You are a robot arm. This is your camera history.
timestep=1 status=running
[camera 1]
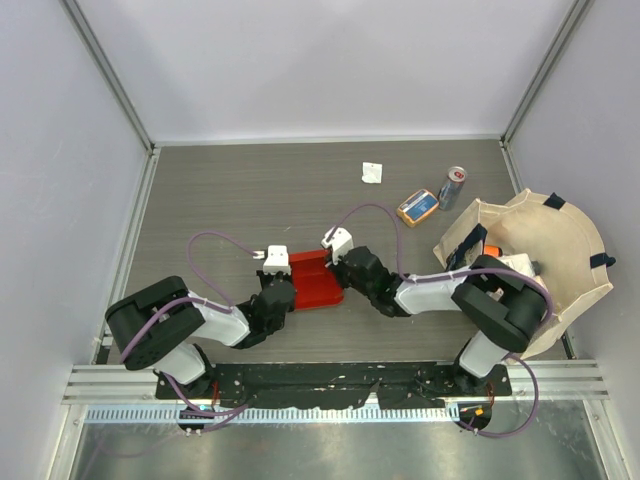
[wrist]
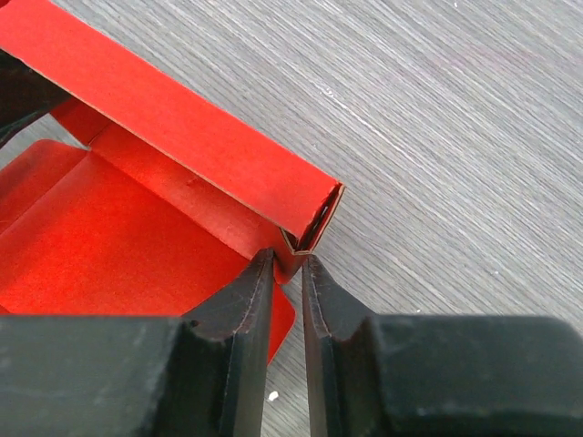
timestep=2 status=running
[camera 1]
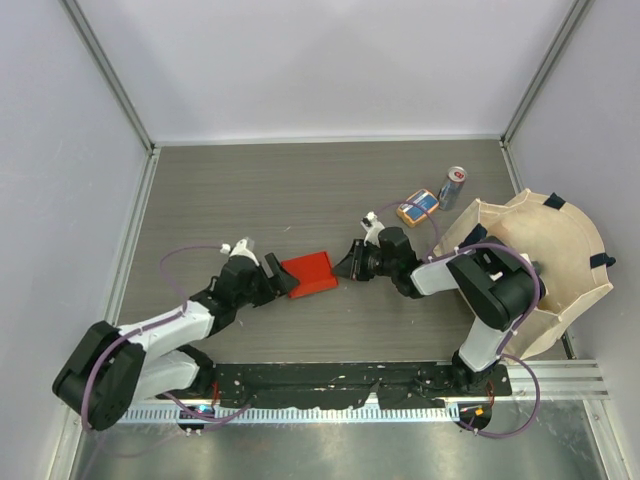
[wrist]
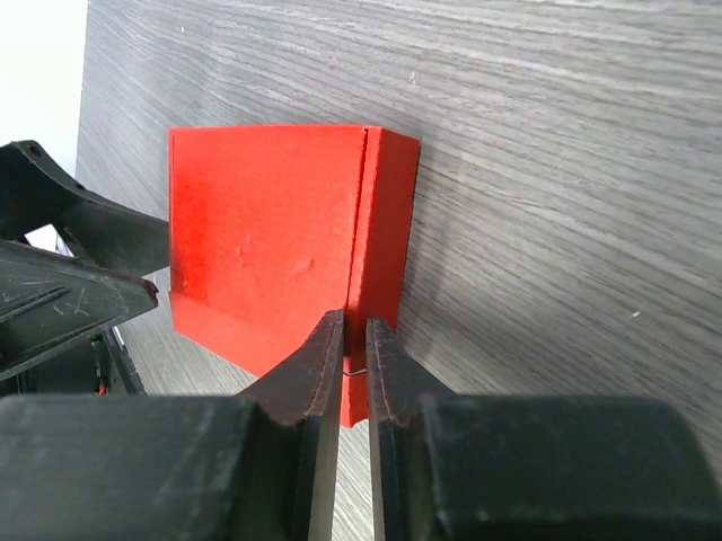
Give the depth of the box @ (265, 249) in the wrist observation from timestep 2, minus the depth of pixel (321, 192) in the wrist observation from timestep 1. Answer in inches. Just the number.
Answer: 2.5
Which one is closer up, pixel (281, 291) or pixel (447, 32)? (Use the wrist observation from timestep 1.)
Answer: pixel (281, 291)
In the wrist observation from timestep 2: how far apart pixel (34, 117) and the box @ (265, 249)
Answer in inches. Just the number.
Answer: 22.5
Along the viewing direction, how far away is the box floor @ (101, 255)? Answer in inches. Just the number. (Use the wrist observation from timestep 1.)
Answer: 6.3
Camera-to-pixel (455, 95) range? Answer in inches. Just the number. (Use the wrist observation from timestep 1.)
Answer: 8.2
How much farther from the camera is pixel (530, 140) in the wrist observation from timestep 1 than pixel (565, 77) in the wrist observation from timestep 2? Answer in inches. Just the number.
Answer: 3.5
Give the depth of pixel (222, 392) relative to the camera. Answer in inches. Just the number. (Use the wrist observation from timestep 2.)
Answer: 10.6
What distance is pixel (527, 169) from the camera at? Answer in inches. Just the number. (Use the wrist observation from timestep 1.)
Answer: 7.9
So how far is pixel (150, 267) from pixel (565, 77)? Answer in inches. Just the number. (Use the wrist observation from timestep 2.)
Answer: 10.0
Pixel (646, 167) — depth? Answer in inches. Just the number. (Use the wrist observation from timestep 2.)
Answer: 4.1
